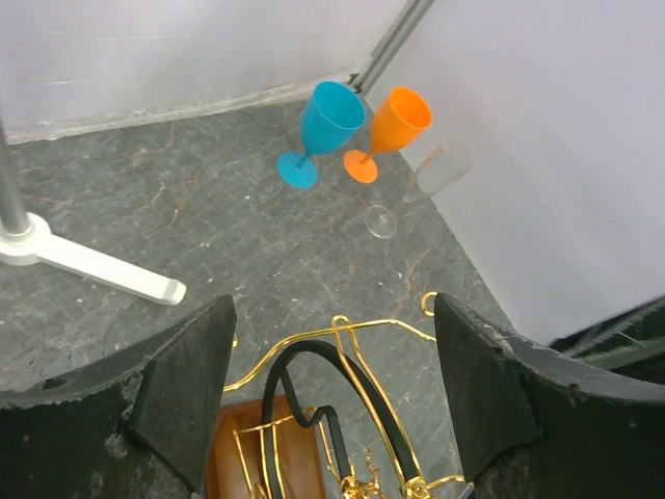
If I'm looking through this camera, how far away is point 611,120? 60.5 cm
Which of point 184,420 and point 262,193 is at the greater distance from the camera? point 262,193
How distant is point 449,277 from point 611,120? 35.7 cm
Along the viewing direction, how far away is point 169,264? 53.1 cm
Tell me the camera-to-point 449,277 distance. 76.4 cm
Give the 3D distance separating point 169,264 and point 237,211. 13.1 cm
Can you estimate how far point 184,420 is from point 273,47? 64.9 cm
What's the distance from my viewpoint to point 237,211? 61.1 cm
